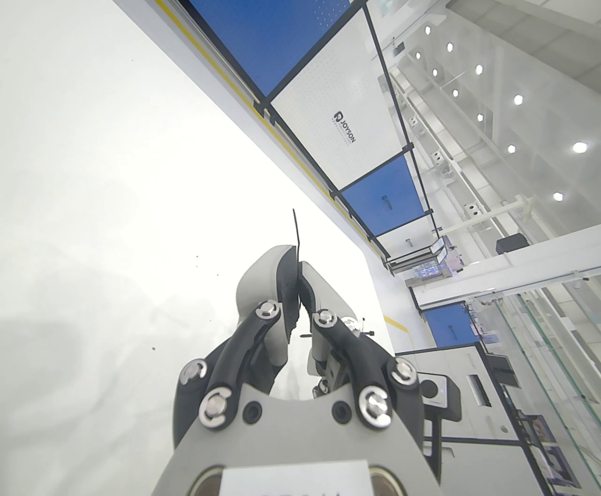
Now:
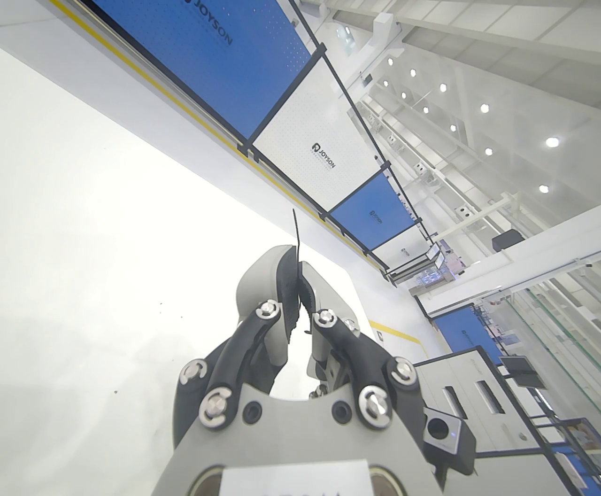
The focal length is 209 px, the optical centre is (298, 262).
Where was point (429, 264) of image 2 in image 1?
[430, 257]
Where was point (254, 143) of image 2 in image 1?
[272, 103]
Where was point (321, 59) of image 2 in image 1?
[360, 11]
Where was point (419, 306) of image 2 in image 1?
[412, 297]
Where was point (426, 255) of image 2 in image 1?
[430, 248]
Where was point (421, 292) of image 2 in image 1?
[416, 284]
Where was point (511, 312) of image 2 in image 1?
[497, 313]
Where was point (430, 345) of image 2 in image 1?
[417, 335]
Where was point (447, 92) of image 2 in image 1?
[482, 75]
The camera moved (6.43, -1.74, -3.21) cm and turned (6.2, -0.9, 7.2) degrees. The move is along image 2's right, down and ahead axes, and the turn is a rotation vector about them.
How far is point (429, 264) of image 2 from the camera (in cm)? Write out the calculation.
In image 1: (430, 257)
Lens distortion: small
With the camera's turn undone = (430, 257) rotated by (-6.2, 0.9, -7.2) degrees = (434, 263)
Shift in x = 434 - 429 = 5 px, too small to triangulate
Estimated depth ≈ 323.6 cm
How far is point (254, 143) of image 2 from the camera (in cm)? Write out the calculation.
In image 1: (272, 103)
Lens distortion: small
With the camera's turn undone = (272, 103) rotated by (-6.2, 0.9, -7.2) degrees = (260, 140)
Shift in x = 260 - 254 = 6 px, too small to triangulate
Estimated depth ≈ 214.1 cm
